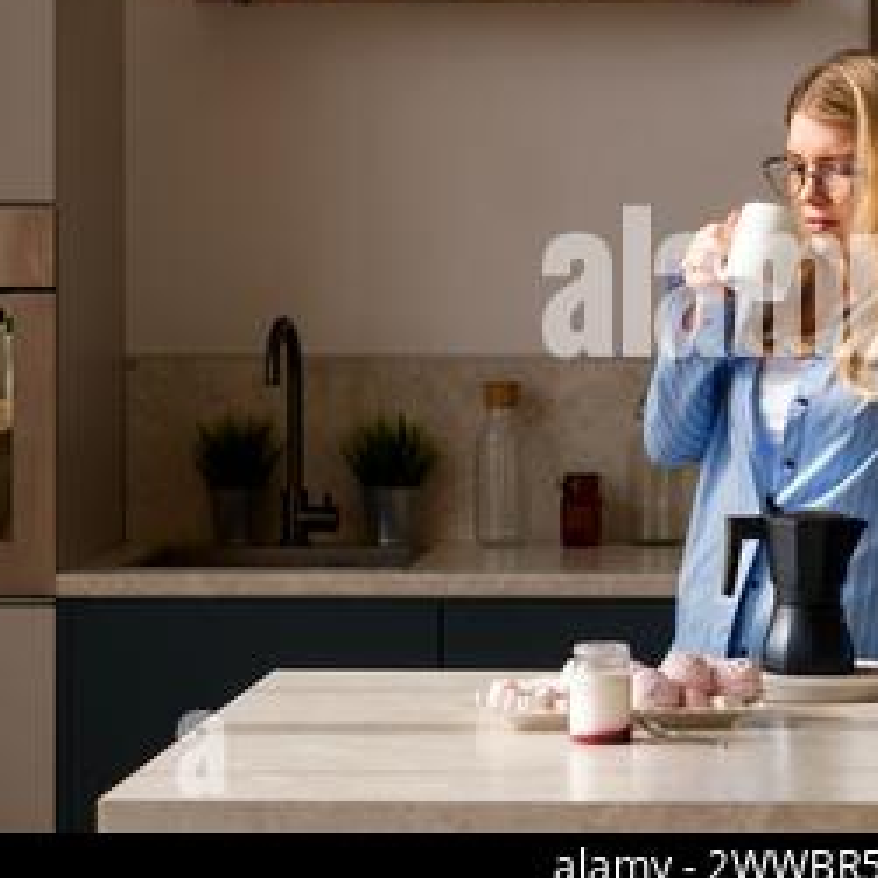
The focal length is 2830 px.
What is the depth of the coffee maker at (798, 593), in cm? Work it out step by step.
Edges: (797, 511), (797, 675)
Actual size: about 17.9 cm
Apparent size = 675 - 511 = 164 px
Depth = focal length * actual size / apparent size = 2830 * 17.9 / 164 = 308.9 cm
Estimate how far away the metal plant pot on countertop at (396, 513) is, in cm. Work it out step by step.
Edges: (392, 486), (392, 547)
Actual size: about 11.2 cm
Apparent size = 547 - 486 = 61 px
Depth = focal length * actual size / apparent size = 2830 * 11.2 / 61 = 519.6 cm
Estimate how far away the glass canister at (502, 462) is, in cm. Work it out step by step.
Edges: (500, 379), (499, 545)
Actual size: about 31.1 cm
Apparent size = sqrt((500 - 499)^2 + (545 - 379)^2) = 166 px
Depth = focal length * actual size / apparent size = 2830 * 31.1 / 166 = 530.2 cm
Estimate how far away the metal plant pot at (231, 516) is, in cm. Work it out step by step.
Edges: (235, 487), (235, 546)
Actual size: about 11.0 cm
Apparent size = 546 - 487 = 59 px
Depth = focal length * actual size / apparent size = 2830 * 11.0 / 59 = 527.6 cm
